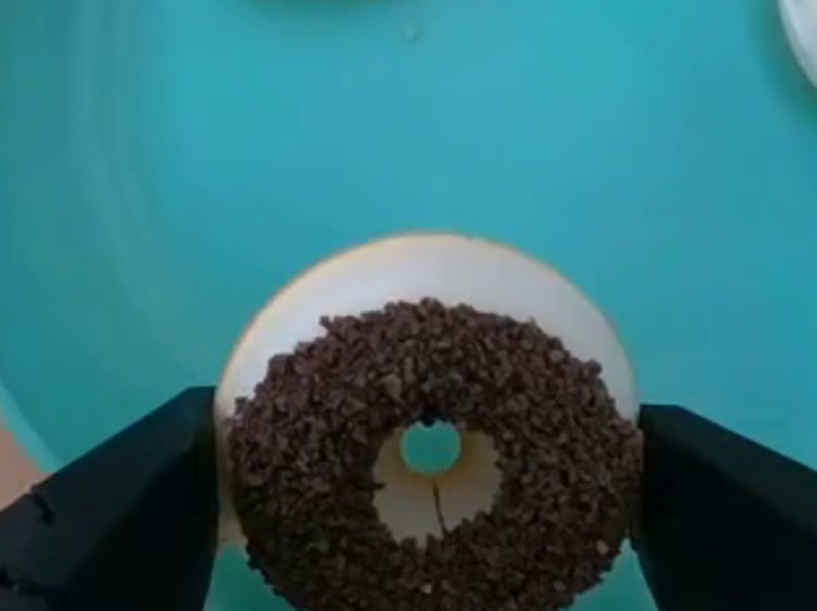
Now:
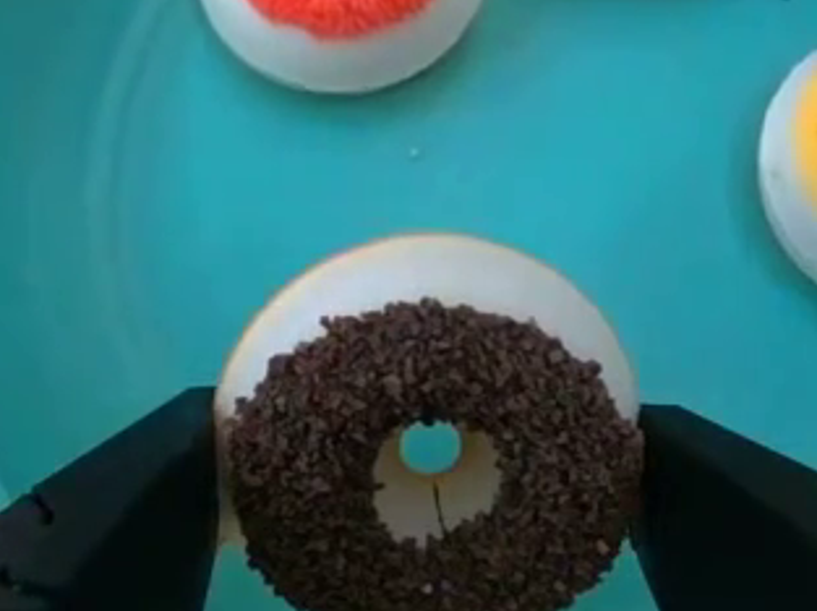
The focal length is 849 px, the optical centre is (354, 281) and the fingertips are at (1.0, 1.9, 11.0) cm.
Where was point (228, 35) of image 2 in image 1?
out of view
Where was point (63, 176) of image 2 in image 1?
[48, 100]
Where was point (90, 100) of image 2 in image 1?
[65, 14]
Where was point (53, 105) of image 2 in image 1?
[28, 23]
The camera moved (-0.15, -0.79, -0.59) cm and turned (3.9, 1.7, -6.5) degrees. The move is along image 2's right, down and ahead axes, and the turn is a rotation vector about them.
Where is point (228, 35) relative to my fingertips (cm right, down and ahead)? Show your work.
Match in image 1: out of view, so can't triangulate
Depth ≈ 14.0 cm
Right of the camera = (x - centre x) * depth / focal length = (228 - 354) * 14.0 / 849 = -2.1 cm
Down from the camera = (y - centre y) * depth / focal length = (35 - 281) * 14.0 / 849 = -4.1 cm
From the fingertips = (right, down, depth) - fingertips = (-2.1, -4.1, 14.0) - (1.0, 1.9, 11.0) = (-3.1, -6.0, 3.0) cm
If I closed now, would that point be between the fingertips? no
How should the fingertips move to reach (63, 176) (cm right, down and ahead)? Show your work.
Match in image 1: (48, 100)
Lens distortion: small
Without the rotation = (48, 100) rotated by (-3.9, -1.7, 6.5) degrees = (43, 123)
Shift in y = 123 - 176 = -53 px
Pixels from centre = 123 - 281 = -158 px
Depth = (focal length * move down - pixels from centre * move ahead) / shift = (849 * (-0.79) - (-158) * (-0.59)) / (-53) = (-670.71 - 93.22) / (-53) = -763.93 / (-53) = 14.4 cm
Right of the camera = (x - centre x) * depth / focal length = (63 - 354) * 14.4 / 849 = -4.9 cm
Down from the camera = (y - centre y) * depth / focal length = (176 - 281) * 14.4 / 849 = -1.8 cm
From the fingertips = (right, down, depth) - fingertips = (-4.9, -1.8, 14.4) - (1.0, 1.9, 11.0) = (-5.9, -3.7, 3.4) cm
If I closed now, would that point be between the fingertips? no
